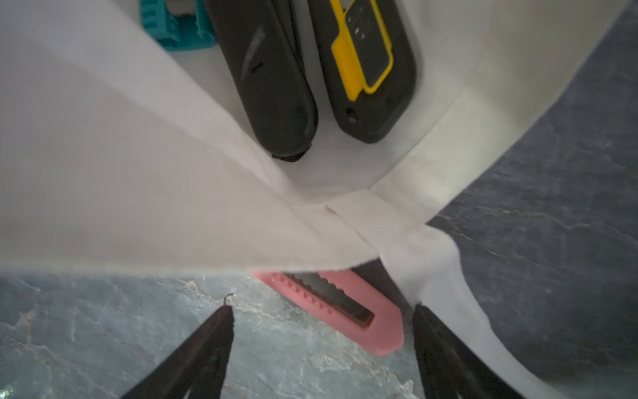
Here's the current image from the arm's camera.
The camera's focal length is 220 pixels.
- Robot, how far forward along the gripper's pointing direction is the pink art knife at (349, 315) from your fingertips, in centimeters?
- 1.1 cm.
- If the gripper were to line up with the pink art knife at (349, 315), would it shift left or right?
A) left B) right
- B
